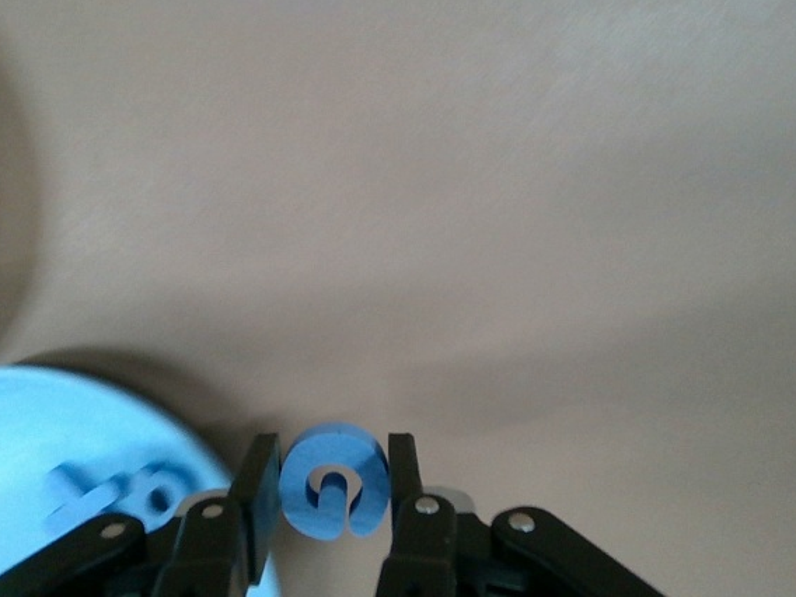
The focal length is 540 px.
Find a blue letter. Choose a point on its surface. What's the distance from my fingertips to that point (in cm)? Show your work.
Where the fingertips would meet: at (333, 460), depth ≈ 16.4 cm
Blue letter: at (303, 479), depth ≈ 15.1 cm
Forward = object depth − fingertip depth = 15.1 − 16.4 = -1.3 cm
Right of the fingertips ≈ -0.7 cm
Down from the fingertips ≈ 0.1 cm
Straight-line distance = √(forward² + right² + down²) = √((-1.3)² + (-0.7)² + 0.1²) = 1.5 cm
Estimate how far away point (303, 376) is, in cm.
22.1
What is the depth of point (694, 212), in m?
0.201
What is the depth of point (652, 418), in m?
0.212
